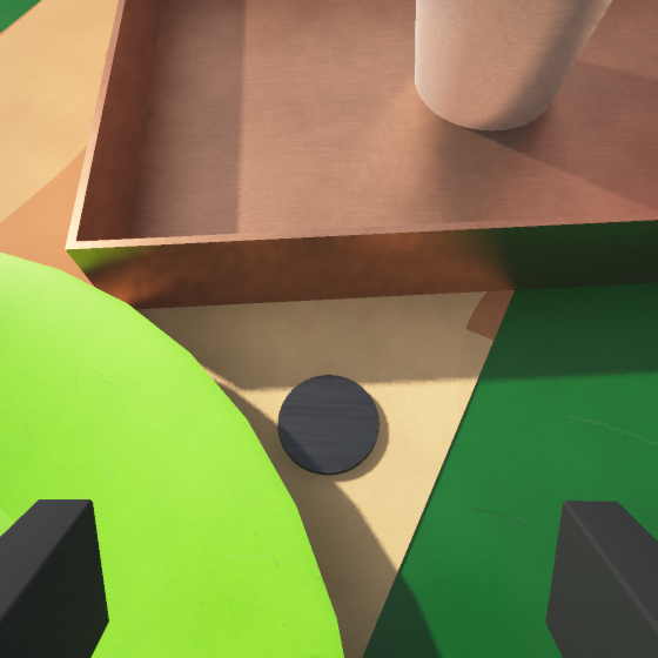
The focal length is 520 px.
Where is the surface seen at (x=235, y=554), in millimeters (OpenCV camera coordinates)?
(-18, 44, 103)

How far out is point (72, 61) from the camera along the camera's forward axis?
0.633ft

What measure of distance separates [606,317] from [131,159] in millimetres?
145

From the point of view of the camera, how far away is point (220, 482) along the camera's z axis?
10.8cm

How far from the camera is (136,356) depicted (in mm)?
120

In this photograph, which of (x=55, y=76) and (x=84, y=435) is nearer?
(x=84, y=435)

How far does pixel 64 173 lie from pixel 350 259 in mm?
104

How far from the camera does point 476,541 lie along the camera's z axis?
118mm

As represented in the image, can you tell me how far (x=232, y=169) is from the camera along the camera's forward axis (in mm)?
164

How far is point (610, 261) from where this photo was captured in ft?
0.445

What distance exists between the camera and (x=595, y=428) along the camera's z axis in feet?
0.423

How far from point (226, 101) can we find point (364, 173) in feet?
0.185

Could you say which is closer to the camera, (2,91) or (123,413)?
(123,413)

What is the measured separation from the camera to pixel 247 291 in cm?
14.0

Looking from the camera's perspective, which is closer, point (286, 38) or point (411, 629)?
point (411, 629)

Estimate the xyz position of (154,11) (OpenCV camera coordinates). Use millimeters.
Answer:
(-64, -116, 192)

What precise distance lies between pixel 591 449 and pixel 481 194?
78mm
